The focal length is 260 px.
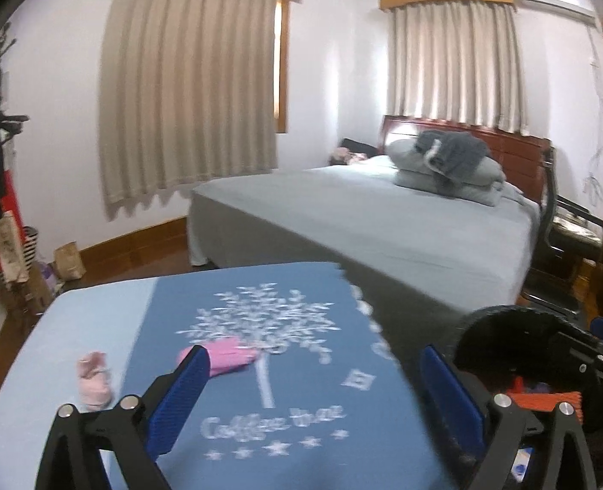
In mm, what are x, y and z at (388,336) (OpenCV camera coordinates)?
(217, 225, 603)

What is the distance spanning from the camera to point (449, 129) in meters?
2.037

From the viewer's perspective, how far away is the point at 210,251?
1516 millimetres

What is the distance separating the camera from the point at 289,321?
33.2cm

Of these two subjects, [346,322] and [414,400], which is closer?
[414,400]

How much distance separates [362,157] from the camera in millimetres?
2644

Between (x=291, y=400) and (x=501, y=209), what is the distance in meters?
1.504

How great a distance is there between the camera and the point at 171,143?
5.670 feet

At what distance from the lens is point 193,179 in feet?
6.354

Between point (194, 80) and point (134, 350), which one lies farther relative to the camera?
point (194, 80)

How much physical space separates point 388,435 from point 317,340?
0.145 meters

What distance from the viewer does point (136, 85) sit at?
1.374m

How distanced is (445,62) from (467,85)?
0.353 meters

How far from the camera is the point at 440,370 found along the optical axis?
0.080 m

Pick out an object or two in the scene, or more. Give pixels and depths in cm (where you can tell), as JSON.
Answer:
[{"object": "blue tree-print cloth", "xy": [298, 412], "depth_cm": 20.7}, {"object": "bed", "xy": [379, 219], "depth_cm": 85.9}, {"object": "pale pink crumpled scrap", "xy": [94, 377]}, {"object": "pink wrapper", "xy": [229, 356], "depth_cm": 24.7}, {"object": "coat rack", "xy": [15, 119]}]

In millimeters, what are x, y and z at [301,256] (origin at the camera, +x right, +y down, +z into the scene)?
(-1, 36, 830)

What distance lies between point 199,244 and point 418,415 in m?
1.625

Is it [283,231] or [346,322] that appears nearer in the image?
[346,322]
